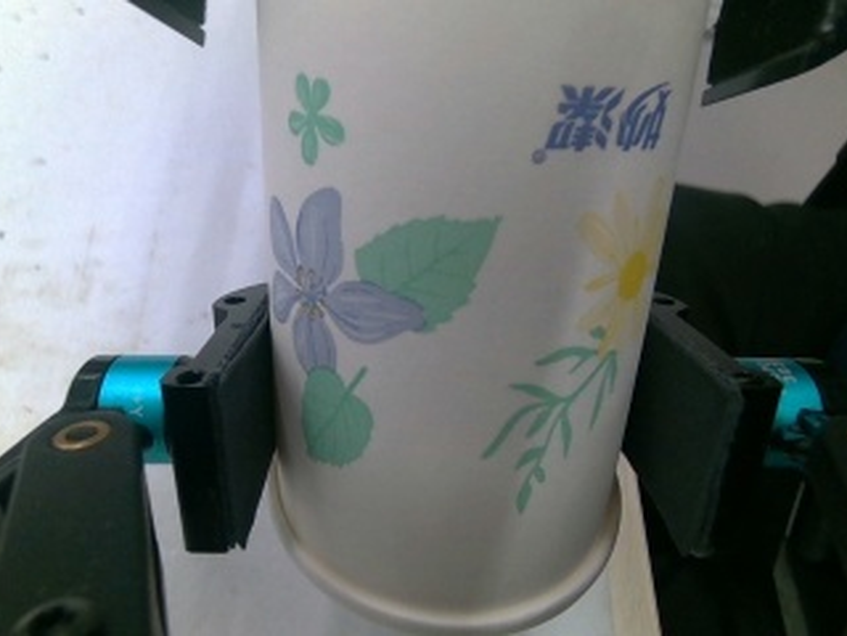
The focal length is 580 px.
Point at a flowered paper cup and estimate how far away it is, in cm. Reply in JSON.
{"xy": [475, 117], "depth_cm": 6.0}
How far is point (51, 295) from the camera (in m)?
0.193
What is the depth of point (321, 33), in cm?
6.2
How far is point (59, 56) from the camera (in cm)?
23.6
